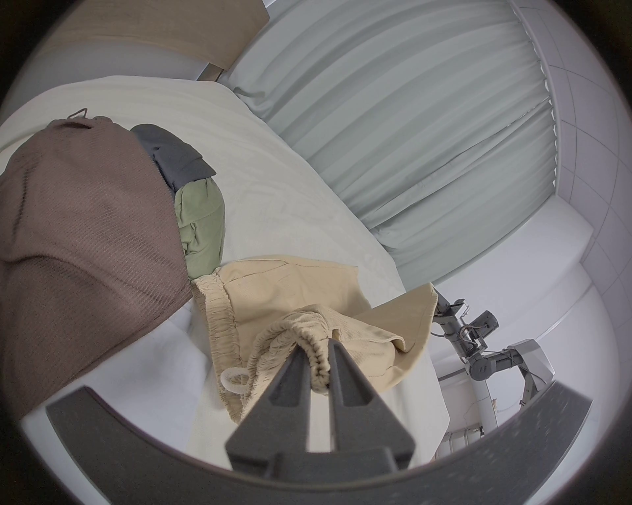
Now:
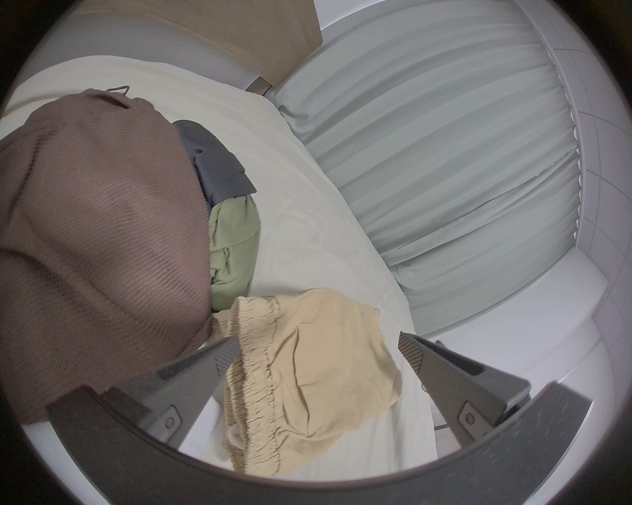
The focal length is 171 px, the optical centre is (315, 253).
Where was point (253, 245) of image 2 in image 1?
[217, 218]
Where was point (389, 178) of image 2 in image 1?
[356, 142]
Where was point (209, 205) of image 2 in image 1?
[173, 191]
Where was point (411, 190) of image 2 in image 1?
[379, 151]
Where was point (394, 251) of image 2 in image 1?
[372, 213]
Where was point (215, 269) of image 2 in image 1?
[186, 242]
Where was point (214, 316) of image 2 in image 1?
[192, 282]
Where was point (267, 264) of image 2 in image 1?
[236, 235]
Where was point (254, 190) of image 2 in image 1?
[214, 173]
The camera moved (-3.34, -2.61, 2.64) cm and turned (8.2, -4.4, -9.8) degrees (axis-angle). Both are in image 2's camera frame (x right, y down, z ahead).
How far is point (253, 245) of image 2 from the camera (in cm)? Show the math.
In image 1: (217, 218)
Lens distortion: too large to triangulate
Estimated depth ≈ 19.4 cm
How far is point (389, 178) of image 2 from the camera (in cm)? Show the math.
In image 1: (356, 142)
Lens distortion: too large to triangulate
Estimated depth ≈ 97.5 cm
